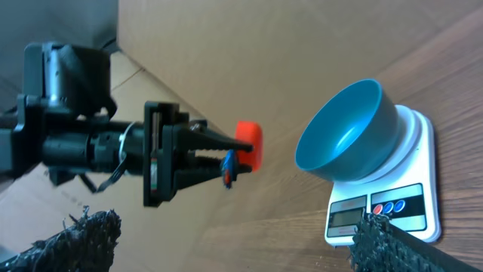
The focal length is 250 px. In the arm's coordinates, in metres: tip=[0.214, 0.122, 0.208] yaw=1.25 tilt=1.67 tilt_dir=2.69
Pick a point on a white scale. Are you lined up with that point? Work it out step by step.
White scale: at (415, 151)
Spot straight below the gripper: below the image
Gap right in the image ≈ 0.105 m
Gap up in the image ≈ 0.213 m
Image right, in the arm's axes = (cos(yaw), sin(yaw)) = (cos(1.25), sin(1.25)) = (0.315, 0.949)
Image up, in the arm's axes = (-sin(yaw), cos(yaw)) = (-0.949, 0.315)
Move = gap right · image right + gap up · image up = 0.105 · (0.315, 0.949) + 0.213 · (-0.949, 0.315) = (-0.169, 0.167) m
Target = tip + move = (0.214, 0.122) + (-0.169, 0.167) = (0.045, 0.289) m
Length of the move = √((-0.169)² + 0.167²) = 0.238 m
Lined up (within 0.02 m)? 0.238 ≥ 0.02, so no
